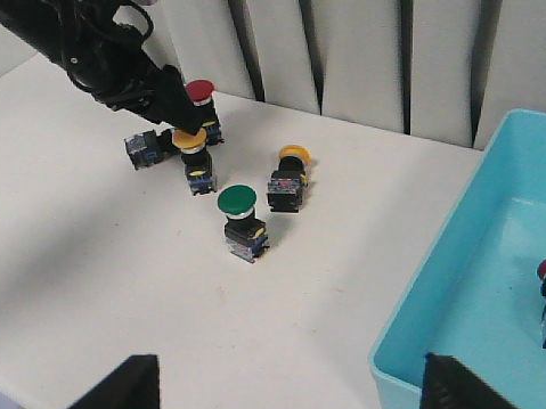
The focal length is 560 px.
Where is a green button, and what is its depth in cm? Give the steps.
Position in the image: (238, 198)
Opposite edges: (218, 199), (255, 199)
Span in pixels = 255 - 218 = 37 px
True span ≈ 3.7 cm
Distance from the camera = focal length × true span / span in pixels = 560 × 3.7 / 37 = 56.0 cm
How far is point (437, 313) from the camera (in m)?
0.486
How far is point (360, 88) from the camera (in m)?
0.675
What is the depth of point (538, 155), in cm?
53.9
